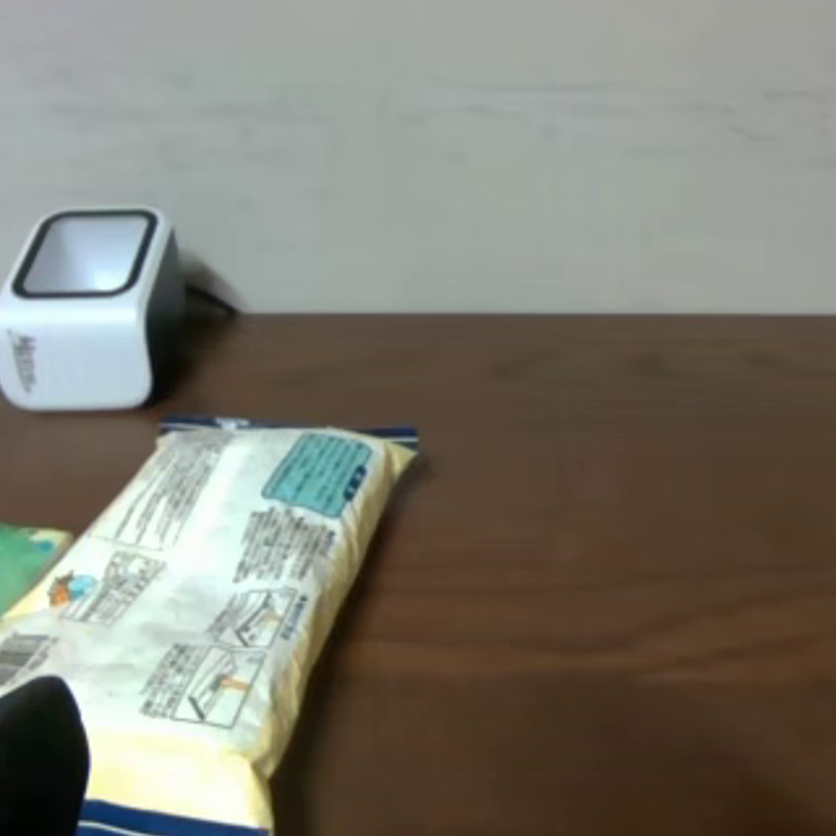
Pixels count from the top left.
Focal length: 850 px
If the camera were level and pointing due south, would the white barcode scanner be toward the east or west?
east
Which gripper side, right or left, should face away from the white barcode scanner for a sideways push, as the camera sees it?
right
